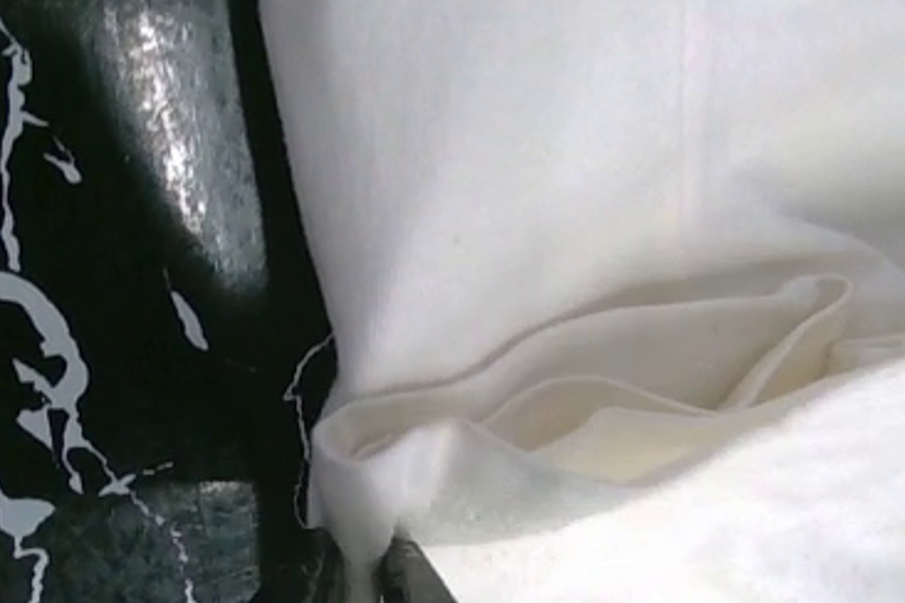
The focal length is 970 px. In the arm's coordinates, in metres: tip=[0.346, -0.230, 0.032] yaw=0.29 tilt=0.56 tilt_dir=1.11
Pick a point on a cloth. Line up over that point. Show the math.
Cloth: pixel (703, 149)
Where the gripper would land: (357, 555)
Offset right in the image ≈ 0.060 m
Offset up in the image ≈ 0.058 m
Image right, in the arm's axes = (cos(yaw), sin(yaw)) = (cos(0.29), sin(0.29)) = (0.958, 0.286)
Image up, in the arm's axes = (-sin(yaw), cos(yaw)) = (-0.286, 0.958)
Move = offset right * image right + offset up * image up = 0.060 * (0.958, 0.286) + 0.058 * (-0.286, 0.958) = (0.041, 0.073) m
Goal = tip + move = (0.346, -0.230) + (0.041, 0.073) = (0.387, -0.157) m
Length of the move = sqrt(0.041^2 + 0.073^2) = 0.084 m
Lined up already (within 0.02 m)? 0.084 >= 0.02, so no
